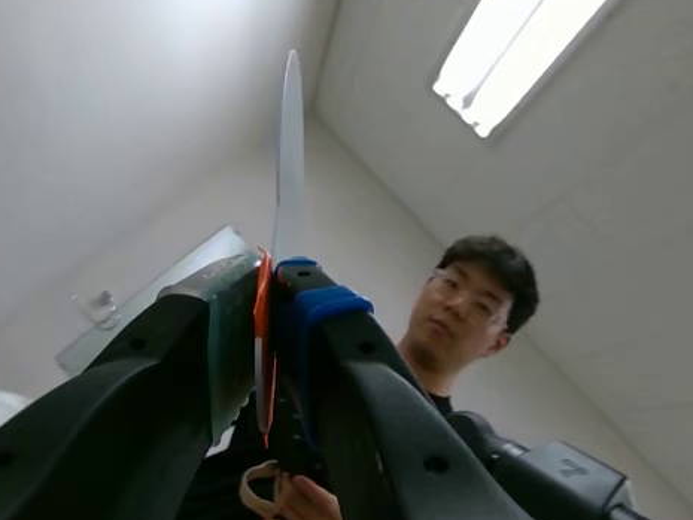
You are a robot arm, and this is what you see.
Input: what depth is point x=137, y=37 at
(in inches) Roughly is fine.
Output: 60 in.
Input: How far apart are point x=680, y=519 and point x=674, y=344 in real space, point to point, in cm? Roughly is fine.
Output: Around 108 cm, point to point.
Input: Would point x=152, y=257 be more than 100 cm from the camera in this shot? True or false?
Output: True.
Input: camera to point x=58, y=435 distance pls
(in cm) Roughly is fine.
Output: About 6 cm from the camera.
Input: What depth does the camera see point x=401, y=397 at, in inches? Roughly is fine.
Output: Close to 3 in.
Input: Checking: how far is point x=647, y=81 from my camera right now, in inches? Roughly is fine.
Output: I'd say 57 in.
